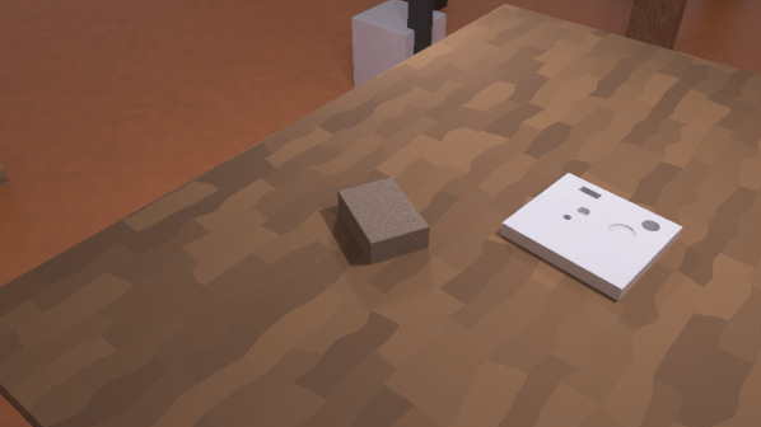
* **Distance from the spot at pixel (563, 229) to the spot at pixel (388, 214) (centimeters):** 20.5
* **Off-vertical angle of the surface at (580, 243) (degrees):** 90
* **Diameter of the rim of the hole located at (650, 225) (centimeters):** 2.1
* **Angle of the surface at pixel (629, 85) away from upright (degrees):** 90
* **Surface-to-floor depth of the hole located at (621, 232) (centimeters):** 0.3
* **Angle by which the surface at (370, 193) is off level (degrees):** 0
